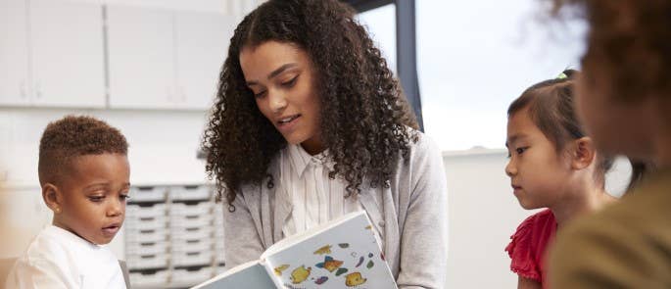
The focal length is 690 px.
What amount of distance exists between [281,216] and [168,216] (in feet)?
9.45

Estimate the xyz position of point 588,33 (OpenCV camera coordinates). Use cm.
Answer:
(16, -7, 44)

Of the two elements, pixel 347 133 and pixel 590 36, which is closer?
pixel 590 36

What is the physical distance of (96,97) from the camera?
426 cm

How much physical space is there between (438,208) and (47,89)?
3360 millimetres

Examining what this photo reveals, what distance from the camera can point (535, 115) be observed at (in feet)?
4.67

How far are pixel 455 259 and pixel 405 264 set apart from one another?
6.35ft

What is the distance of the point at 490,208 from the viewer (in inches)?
119

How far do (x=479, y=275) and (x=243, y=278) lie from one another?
221 cm

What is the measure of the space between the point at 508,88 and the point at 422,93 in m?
0.74

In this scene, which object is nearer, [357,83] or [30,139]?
[357,83]

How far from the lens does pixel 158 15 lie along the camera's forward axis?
445 centimetres

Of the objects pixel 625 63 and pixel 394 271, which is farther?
pixel 394 271

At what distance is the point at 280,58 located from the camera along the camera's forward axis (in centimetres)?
135

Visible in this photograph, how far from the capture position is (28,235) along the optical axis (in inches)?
18.2

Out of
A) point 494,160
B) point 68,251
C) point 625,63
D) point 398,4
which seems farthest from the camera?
point 398,4

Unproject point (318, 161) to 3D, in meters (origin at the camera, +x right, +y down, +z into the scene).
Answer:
(-0.04, 0.04, 1.47)

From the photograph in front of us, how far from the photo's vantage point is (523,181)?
1.44 m

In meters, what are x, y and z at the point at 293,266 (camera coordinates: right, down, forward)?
(-0.07, 0.20, 1.11)

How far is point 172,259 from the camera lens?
4215 mm

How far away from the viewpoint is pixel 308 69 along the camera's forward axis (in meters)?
1.39

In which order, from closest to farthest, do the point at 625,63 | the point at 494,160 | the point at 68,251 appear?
the point at 625,63 < the point at 68,251 < the point at 494,160

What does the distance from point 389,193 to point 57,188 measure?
0.70m
